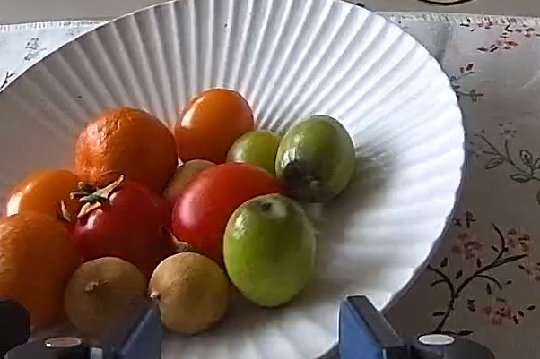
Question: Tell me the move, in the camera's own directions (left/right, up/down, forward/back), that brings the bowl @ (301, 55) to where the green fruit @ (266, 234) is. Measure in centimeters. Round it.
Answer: left: 2 cm, down: 6 cm, back: 9 cm

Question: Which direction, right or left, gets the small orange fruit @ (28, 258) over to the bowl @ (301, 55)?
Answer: right

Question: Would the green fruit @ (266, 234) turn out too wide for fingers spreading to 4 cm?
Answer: no

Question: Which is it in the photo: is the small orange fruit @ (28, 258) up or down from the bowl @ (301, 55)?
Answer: down

